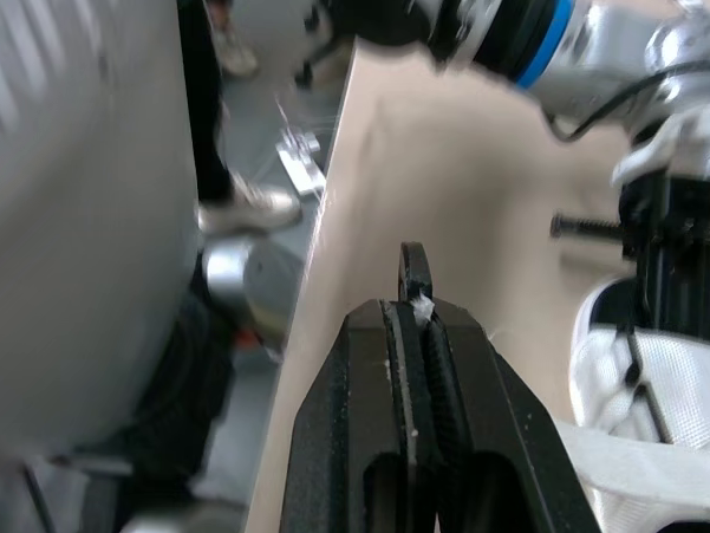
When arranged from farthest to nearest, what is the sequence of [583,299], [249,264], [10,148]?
[249,264] > [583,299] > [10,148]

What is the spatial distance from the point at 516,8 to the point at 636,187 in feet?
0.372

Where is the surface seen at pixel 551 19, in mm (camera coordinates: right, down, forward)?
(105, -133, 241)

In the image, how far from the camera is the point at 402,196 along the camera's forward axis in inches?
11.70

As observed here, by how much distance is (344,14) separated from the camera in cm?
24.6

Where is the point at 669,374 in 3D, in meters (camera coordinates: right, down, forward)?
(0.123, 0.042, 0.175)

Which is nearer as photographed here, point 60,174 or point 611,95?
point 60,174

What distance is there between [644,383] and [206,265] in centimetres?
34.4

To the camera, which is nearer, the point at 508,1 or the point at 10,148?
the point at 10,148

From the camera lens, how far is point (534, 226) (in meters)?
0.285

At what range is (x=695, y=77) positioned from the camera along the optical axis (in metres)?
0.228

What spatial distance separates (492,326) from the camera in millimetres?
249

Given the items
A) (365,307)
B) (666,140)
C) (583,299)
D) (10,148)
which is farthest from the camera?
(583,299)

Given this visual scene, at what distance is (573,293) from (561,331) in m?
0.027

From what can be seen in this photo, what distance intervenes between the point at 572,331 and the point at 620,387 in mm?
64

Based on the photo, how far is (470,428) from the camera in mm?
59

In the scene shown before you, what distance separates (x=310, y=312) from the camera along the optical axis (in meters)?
0.250

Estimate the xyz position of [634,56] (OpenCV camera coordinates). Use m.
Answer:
(0.150, -0.113, 0.240)

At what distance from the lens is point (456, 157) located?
1.042 ft

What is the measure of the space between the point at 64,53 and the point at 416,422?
151 mm

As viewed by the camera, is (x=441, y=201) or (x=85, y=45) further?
(x=441, y=201)

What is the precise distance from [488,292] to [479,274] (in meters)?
0.012

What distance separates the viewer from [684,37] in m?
0.233
